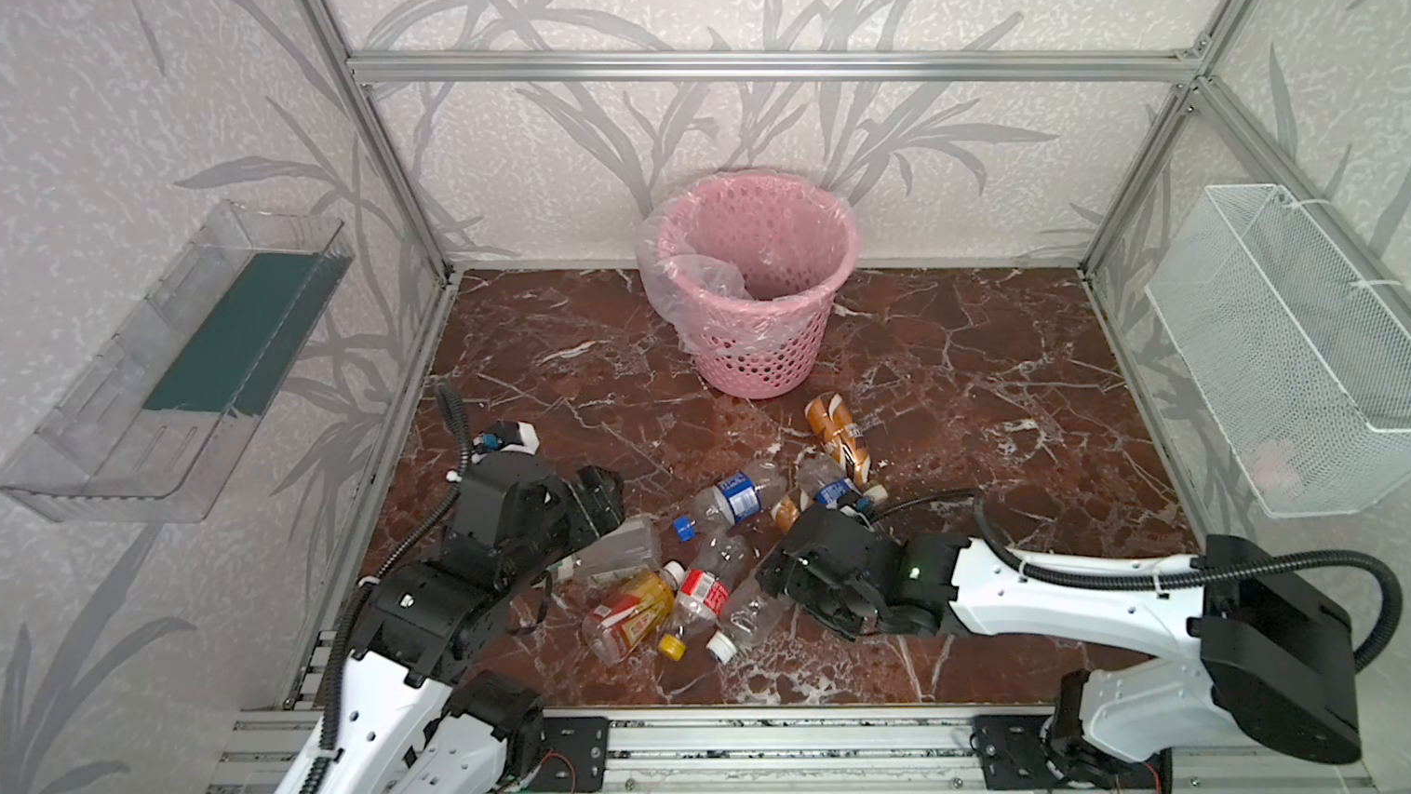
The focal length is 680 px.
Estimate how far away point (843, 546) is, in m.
0.619
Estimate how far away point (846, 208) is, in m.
0.951
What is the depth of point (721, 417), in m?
1.041
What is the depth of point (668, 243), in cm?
91.9
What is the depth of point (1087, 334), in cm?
115.0
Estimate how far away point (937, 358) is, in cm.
111.8
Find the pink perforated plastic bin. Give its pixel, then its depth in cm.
(751, 264), 111.0 cm
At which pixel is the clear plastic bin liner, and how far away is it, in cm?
(727, 257), 108.7 cm
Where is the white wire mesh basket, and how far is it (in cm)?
(1288, 394), 81.7 cm
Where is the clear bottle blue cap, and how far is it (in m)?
(741, 496), 0.894 m
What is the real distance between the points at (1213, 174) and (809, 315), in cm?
64.3
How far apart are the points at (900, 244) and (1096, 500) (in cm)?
54.0
